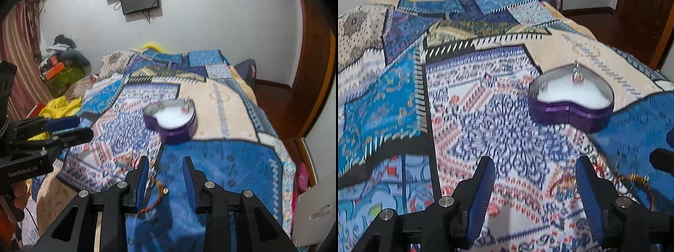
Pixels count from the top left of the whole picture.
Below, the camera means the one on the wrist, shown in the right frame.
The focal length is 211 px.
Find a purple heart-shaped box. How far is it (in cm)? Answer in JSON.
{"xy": [571, 105], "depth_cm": 22.7}
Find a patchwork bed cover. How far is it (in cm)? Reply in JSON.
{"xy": [466, 93], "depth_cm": 27.6}
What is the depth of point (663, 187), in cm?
18.3
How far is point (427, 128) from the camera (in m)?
0.224
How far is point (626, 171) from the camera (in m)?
0.201
